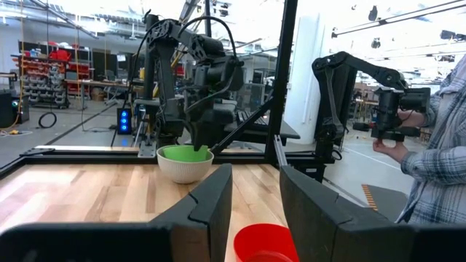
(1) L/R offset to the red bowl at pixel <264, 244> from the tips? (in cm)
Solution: Close to 3.7 centimetres right.
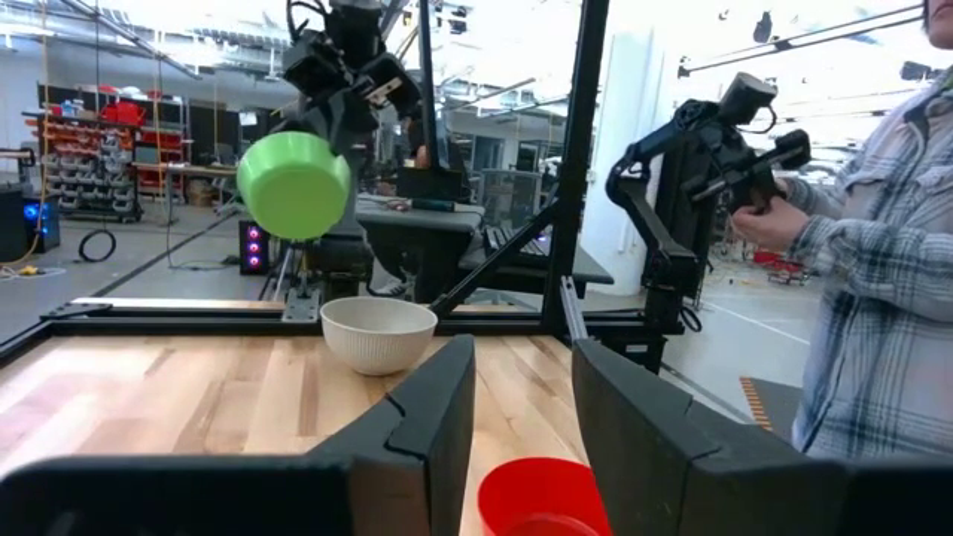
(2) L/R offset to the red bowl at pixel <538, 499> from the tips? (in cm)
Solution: Close to 3.5 centimetres right.
